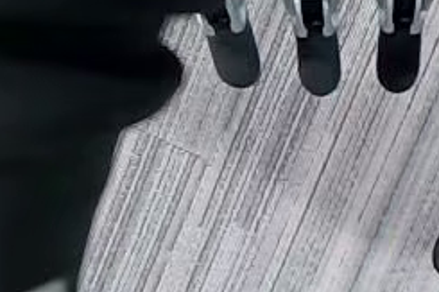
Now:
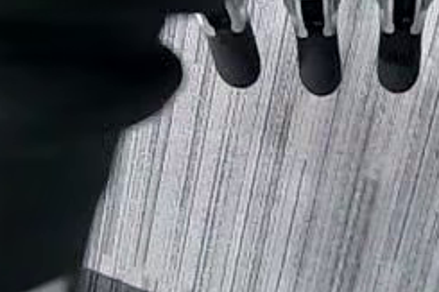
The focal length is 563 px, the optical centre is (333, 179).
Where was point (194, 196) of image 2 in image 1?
out of view
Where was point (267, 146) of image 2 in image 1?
out of view
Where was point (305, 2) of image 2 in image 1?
on the gripper
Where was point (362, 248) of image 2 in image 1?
out of view
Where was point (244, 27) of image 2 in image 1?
on the gripper
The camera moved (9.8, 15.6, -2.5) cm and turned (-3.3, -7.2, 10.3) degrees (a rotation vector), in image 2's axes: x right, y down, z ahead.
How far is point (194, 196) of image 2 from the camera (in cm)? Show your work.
Same point in image 1: out of view, so can't triangulate
Depth: about 62.5 cm
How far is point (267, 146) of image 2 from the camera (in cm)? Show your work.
Same point in image 1: out of view, so can't triangulate
Depth: about 59.9 cm
